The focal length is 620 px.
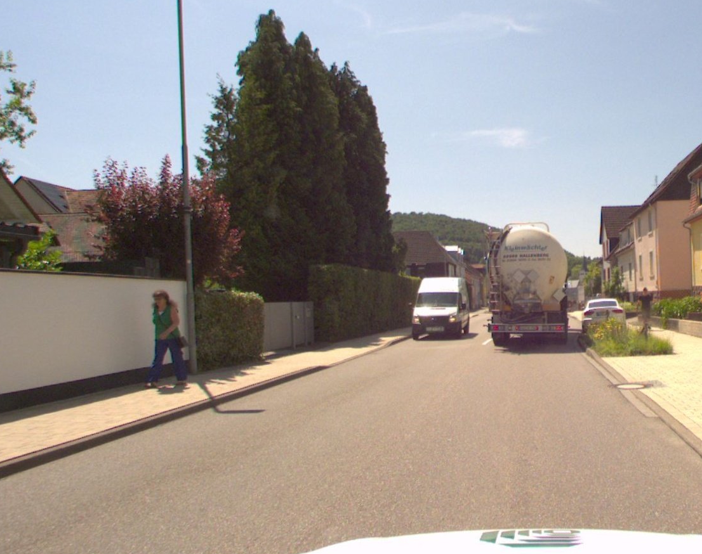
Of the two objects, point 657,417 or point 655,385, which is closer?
point 657,417

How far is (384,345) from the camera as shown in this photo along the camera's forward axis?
2198cm

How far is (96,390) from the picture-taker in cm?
1122

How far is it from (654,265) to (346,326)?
77.3ft

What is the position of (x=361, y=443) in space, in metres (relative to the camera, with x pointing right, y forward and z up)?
(0.16, 6.85, -1.79)

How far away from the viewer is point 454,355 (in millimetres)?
17014

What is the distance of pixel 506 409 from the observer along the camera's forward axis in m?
8.12

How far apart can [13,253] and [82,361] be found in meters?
1.93

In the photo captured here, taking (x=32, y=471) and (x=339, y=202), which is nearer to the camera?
(x=32, y=471)

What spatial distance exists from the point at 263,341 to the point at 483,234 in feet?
22.3

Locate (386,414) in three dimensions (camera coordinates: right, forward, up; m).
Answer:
(0.52, 8.42, -1.83)

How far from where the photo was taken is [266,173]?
2431 centimetres

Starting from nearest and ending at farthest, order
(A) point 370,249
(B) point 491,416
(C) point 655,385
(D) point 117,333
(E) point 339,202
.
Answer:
(B) point 491,416, (C) point 655,385, (D) point 117,333, (E) point 339,202, (A) point 370,249

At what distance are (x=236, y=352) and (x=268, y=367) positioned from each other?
1.27 metres

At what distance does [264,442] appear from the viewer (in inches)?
288

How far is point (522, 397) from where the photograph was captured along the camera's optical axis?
9077 mm

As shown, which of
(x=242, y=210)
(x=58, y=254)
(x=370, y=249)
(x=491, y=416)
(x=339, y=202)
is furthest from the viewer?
(x=370, y=249)

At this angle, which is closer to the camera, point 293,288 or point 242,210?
point 242,210

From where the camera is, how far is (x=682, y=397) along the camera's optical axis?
7.80m

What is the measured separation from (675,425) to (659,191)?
35.9 m

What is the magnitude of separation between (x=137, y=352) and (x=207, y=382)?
124 cm

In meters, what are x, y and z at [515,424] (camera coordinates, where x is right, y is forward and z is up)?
(1.97, 7.10, -1.75)

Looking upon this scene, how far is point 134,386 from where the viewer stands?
1188 centimetres
